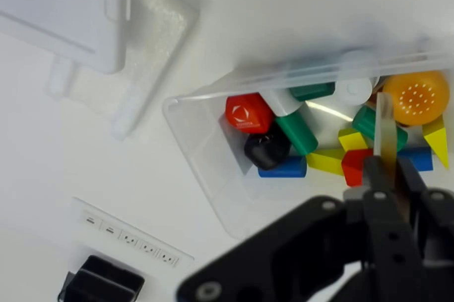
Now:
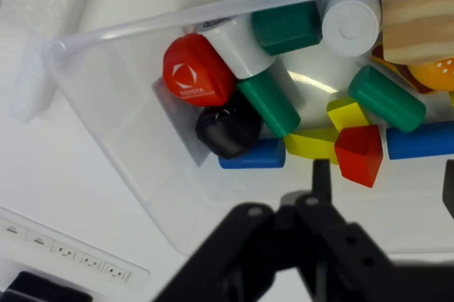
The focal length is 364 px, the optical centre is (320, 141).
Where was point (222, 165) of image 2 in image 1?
[260, 174]
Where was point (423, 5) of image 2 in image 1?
[398, 75]
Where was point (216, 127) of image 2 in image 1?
[259, 148]
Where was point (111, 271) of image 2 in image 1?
[163, 257]
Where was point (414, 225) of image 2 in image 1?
hidden
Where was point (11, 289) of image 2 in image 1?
[83, 269]
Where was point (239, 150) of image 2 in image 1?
[274, 164]
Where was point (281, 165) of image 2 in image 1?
[303, 175]
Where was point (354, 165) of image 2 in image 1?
[354, 177]
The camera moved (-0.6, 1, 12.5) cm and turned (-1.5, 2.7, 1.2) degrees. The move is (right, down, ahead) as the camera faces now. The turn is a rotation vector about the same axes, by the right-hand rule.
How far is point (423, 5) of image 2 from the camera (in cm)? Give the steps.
In image 1: (398, 75)
Lens distortion: small
With the camera's turn undone = (398, 75) rotated by (1.5, -2.7, -1.2) degrees = (379, 64)
Disparity in y = 64 - 5 = 59 px
Pixels from centre = 64 - 141 = -77 px
Depth = (focal length * move down - pixels from centre * move ahead) / disparity = (364 * 1 - (-77) * 12.5) / 59 = (364 - (-962.5)) / 59 = 1326.5 / 59 = 22.5 cm
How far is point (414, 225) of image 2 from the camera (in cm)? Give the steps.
In image 1: hidden, so can't triangulate
Estimated depth: about 33.1 cm
